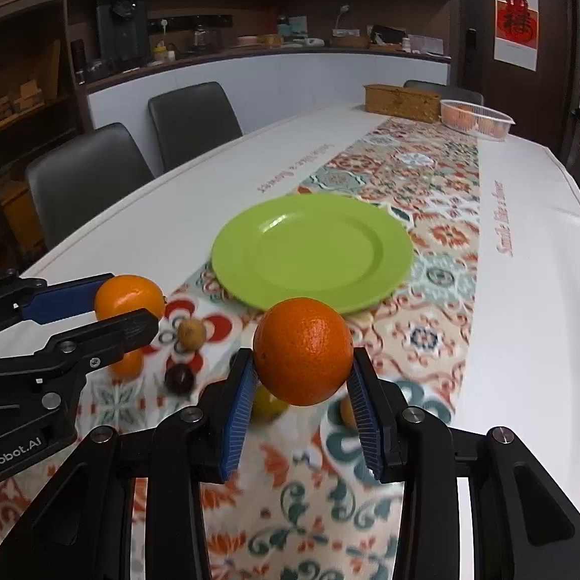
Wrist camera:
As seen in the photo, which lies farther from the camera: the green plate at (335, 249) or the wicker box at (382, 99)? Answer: wicker box
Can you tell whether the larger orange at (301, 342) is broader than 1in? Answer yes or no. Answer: yes
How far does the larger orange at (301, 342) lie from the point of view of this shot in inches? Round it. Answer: 4
